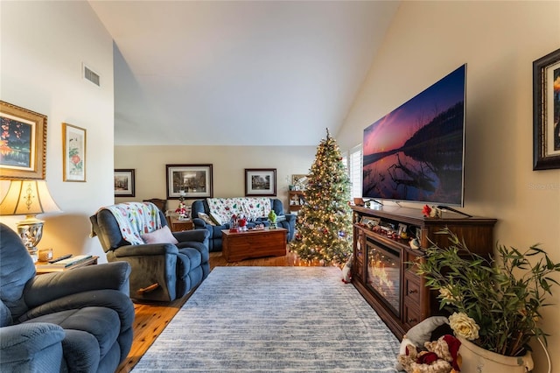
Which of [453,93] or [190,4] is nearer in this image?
[453,93]

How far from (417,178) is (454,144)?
0.48 meters

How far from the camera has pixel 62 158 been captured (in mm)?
2738

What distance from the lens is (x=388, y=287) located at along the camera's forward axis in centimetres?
246

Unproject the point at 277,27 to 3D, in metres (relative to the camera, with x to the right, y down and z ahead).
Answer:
(-0.03, -2.22, 3.41)

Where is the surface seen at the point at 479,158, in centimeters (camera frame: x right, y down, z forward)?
(158, -23, 194)

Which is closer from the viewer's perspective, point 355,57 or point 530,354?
point 530,354

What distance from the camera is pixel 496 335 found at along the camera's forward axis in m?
1.39

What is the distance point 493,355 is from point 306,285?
6.81ft

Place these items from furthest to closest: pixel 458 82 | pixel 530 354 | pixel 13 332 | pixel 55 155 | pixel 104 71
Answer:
pixel 104 71 > pixel 55 155 > pixel 458 82 > pixel 530 354 > pixel 13 332

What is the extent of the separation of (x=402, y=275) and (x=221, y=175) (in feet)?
18.2

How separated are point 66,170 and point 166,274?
1671 millimetres

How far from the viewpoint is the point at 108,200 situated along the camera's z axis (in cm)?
352

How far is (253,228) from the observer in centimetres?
471

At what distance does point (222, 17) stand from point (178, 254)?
308 cm

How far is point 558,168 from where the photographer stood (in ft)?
4.46

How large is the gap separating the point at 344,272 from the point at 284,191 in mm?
3856

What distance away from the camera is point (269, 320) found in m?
2.36

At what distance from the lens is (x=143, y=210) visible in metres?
3.28

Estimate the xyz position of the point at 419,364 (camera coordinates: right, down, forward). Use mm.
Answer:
(879, 1121, 1534)

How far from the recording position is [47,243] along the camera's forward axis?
8.58 feet

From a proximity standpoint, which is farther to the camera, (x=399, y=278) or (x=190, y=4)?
(x=190, y=4)

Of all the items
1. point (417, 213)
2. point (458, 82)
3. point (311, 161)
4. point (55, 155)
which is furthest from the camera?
point (311, 161)
